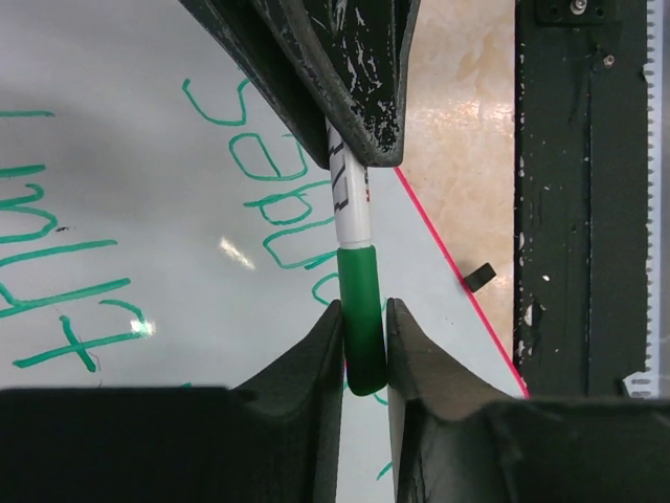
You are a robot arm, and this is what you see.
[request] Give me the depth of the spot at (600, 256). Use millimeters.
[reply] It's roughly 378 millimeters from the lens.
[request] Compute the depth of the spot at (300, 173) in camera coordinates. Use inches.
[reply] Close to 11 inches.
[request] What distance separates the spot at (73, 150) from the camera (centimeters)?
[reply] Roughly 21 centimeters from the viewpoint.
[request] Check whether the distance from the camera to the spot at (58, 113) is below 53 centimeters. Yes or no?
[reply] yes
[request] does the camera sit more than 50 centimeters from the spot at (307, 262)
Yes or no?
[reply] no
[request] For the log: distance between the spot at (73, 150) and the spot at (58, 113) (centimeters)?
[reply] That's roughly 2 centimeters.
